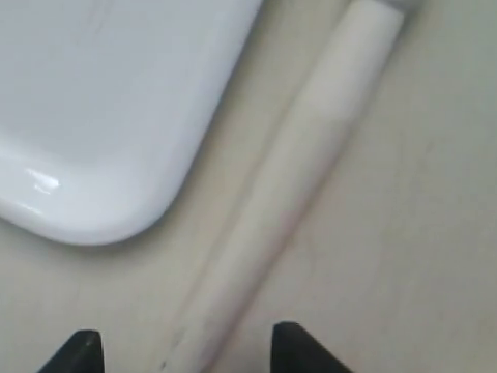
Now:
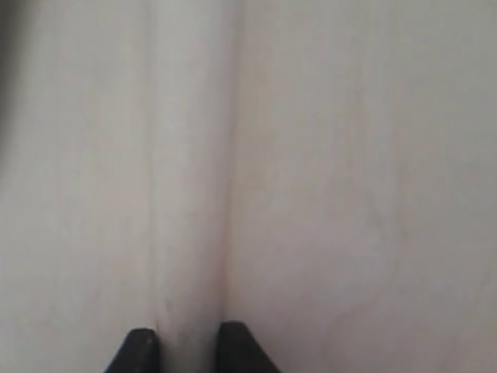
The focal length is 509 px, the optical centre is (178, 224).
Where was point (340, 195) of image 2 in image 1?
[269, 218]
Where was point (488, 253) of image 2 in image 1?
[372, 267]
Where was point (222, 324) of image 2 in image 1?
on the gripper
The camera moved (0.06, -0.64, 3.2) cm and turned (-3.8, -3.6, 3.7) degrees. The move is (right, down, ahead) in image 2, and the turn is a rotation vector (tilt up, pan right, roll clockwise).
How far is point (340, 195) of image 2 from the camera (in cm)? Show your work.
Same point in image 1: (269, 218)
Lens distortion: small
Corrected for the turn = (269, 218) rotated by (3.8, 3.6, -3.7) degrees = (301, 177)
Parallax in x = 301 - 340 = -39 px
Pixels from centre = 301 - 178 = 123 px
Depth = (focal length * move right - pixels from centre * move ahead) / parallax = (509 * 0.06 - 123 * 3.2) / (-39) = (30.54 - 393.6) / (-39) = -363.06 / (-39) = 9.3 cm
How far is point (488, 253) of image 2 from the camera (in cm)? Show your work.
Same point in image 1: (372, 267)
Lens distortion: small
Corrected for the turn = (372, 267) rotated by (3.8, 3.6, -3.7) degrees = (410, 220)
Parallax in x = 410 - 488 = -78 px
Pixels from centre = 410 - 178 = 232 px
Depth = (focal length * move right - pixels from centre * move ahead) / parallax = (509 * 0.06 - 232 * 3.2) / (-78) = (30.54 - 742.4) / (-78) = -711.86 / (-78) = 9.1 cm
